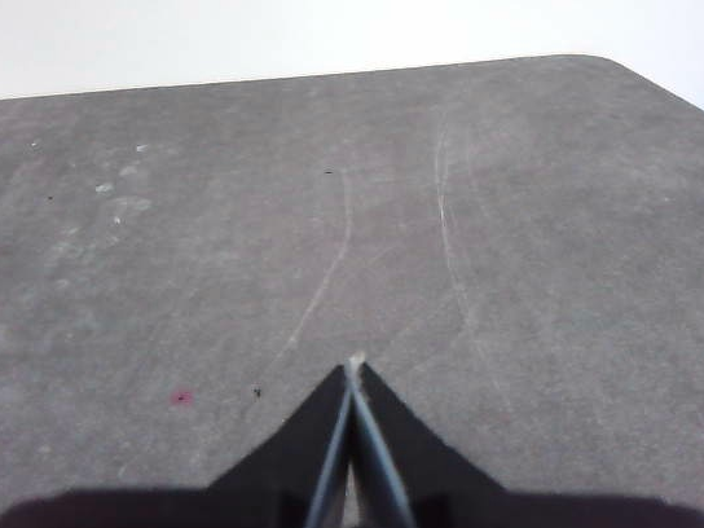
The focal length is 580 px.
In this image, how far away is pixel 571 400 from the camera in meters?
0.278

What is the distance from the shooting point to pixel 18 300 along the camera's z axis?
0.363 metres

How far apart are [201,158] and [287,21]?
245 millimetres

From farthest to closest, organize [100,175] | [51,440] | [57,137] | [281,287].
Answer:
[57,137] → [100,175] → [281,287] → [51,440]

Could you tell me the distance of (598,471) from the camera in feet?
0.805

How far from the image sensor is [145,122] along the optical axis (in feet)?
2.032

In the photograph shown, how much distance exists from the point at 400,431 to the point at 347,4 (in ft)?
2.185

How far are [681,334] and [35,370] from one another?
342mm

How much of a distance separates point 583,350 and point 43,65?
2.197 ft

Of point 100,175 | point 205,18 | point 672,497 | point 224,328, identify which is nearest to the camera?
point 672,497

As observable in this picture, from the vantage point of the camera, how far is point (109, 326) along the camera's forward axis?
33.7cm

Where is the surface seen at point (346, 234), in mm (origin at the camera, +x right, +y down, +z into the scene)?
(-4, -21, 412)

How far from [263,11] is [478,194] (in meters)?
0.378

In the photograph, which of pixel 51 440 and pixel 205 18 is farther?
pixel 205 18

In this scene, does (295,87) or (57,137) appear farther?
(295,87)

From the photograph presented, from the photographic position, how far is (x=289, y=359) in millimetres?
310

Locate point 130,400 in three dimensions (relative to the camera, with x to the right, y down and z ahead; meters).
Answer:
(-0.110, 0.068, 0.289)

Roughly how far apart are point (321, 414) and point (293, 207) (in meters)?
0.355

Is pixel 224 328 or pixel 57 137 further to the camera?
pixel 57 137

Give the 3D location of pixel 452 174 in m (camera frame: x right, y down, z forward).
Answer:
(0.084, -0.075, 0.486)

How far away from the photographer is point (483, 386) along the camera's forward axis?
288 millimetres

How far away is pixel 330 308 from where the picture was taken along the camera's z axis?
0.343 metres

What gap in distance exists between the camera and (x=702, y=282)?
34.8cm
